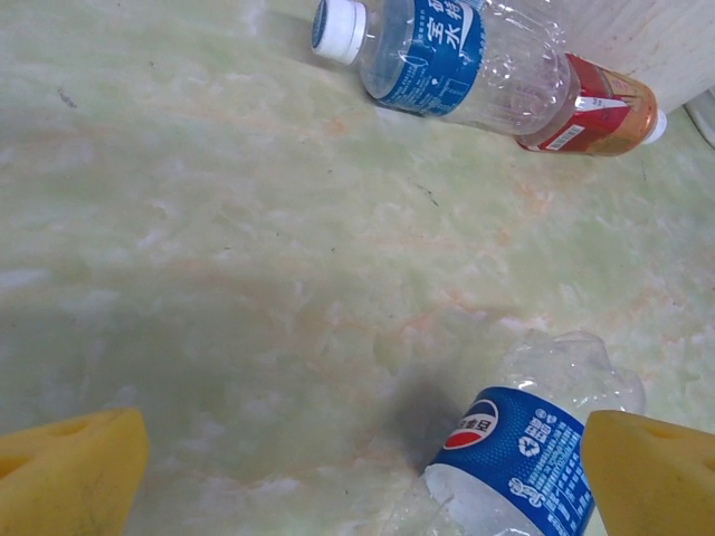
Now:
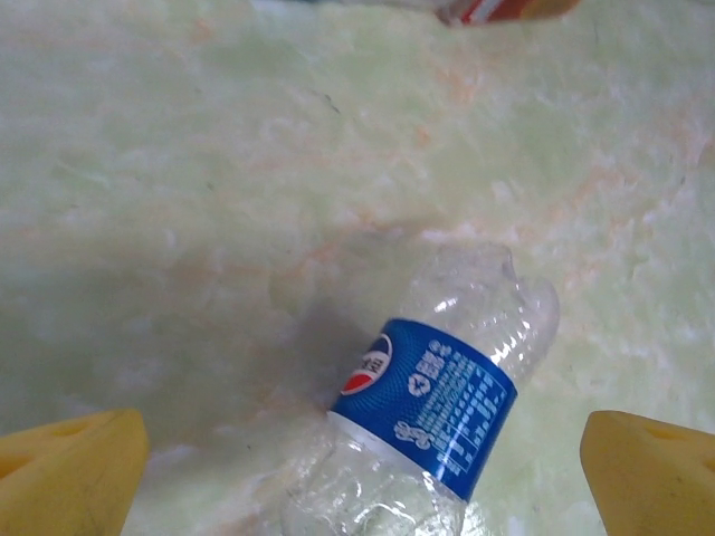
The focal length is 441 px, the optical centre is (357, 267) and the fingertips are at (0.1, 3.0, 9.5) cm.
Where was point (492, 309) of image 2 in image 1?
[591, 388]
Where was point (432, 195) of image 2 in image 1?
[511, 288]
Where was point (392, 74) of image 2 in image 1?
[481, 181]
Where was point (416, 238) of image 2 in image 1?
[496, 323]
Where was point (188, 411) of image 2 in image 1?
[298, 447]
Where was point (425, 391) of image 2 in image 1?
[535, 453]
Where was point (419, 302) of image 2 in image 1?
[521, 374]
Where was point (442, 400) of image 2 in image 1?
[551, 464]
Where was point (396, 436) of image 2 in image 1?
[510, 490]
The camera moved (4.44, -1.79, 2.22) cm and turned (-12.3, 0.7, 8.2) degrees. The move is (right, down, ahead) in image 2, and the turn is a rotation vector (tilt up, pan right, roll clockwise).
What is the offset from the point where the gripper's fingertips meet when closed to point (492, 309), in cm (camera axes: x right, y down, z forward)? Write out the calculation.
Match in image 1: (591, 388)
Lens distortion: small
With the camera's turn undone = (591, 388) rotated by (12.3, -0.7, -8.2) degrees = (586, 258)
Disparity in x = 586 - 492 = 94 px
Pixels from centre = 586 - 357 = 229 px
Depth = (focal length × move right - pixels from centre × move ahead) / disparity = (441 × 4.44 - 229 × 2.22) / 94 = (1958.04 - 508.38) / 94 = 1449.66 / 94 = 15.4 cm
Right of the camera = (x - centre x) × depth / focal length = (492 - 357) × 15.4 / 441 = 4.7 cm
Down from the camera = (y - centre y) × depth / focal length = (309 - 267) × 15.4 / 441 = 1.5 cm
Offset = (right, down, depth) - fingertips = (4.7, 1.5, 15.4) - (0.1, 3.0, 9.5) = (4.6, -1.5, 5.9) cm
If I closed now, would that point be between the fingertips? no
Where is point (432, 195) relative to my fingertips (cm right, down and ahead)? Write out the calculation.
Match in image 1: (511, 288)
Lens distortion: small
With the camera's turn undone = (511, 288) rotated by (12.3, -0.7, -8.2) degrees = (502, 171)
Disparity in x = 502 - 432 = 70 px
Pixels from centre = 502 - 357 = 145 px
Depth = (focal length × move right - pixels from centre × move ahead) / disparity = (441 × 4.44 - 145 × 2.22) / 70 = (1958.04 - 321.9) / 70 = 1636.14 / 70 = 23.4 cm
Right of the camera = (x - centre x) × depth / focal length = (432 - 357) × 23.4 / 441 = 4.0 cm
Down from the camera = (y - centre y) × depth / focal length = (195 - 267) × 23.4 / 441 = -3.8 cm
Offset = (right, down, depth) - fingertips = (4.0, -3.8, 23.4) - (0.1, 3.0, 9.5) = (3.9, -6.8, 13.9) cm
If I closed now, would that point be between the fingertips? no
